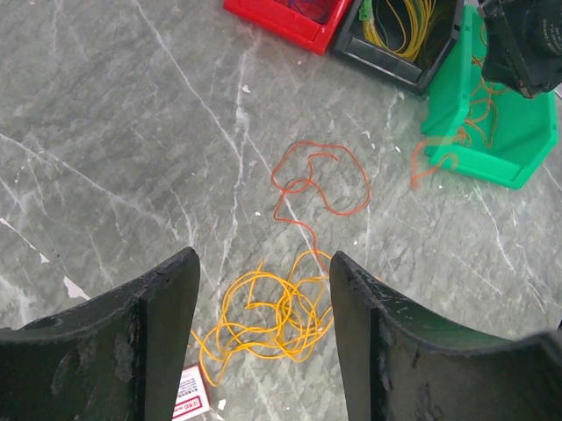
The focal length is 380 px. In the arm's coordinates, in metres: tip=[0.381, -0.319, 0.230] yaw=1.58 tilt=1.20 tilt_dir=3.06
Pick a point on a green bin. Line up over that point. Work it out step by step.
Green bin: at (503, 164)
Spot straight below the gripper: (218, 299)
Gap right in the picture ≈ 0.304 m
Gap up in the picture ≈ 0.151 m
Picture right, in the arm's axes = (cos(yaw), sin(yaw)) = (cos(1.58), sin(1.58)) = (-0.009, 1.000)
Picture up, in the arm's axes = (-sin(yaw), cos(yaw)) = (-1.000, -0.009)
Move = gap right × picture right + gap up × picture up = 0.304 × (-0.009, 1.000) + 0.151 × (-1.000, -0.009) = (-0.154, 0.303) m
Goal = tip + move = (0.381, -0.319) + (-0.154, 0.303) = (0.227, -0.016) m
Distance to move = √((-0.154)² + 0.303²) = 0.340 m
Lined up to begin with (within 0.02 m)? 0.340 ≥ 0.02, so no
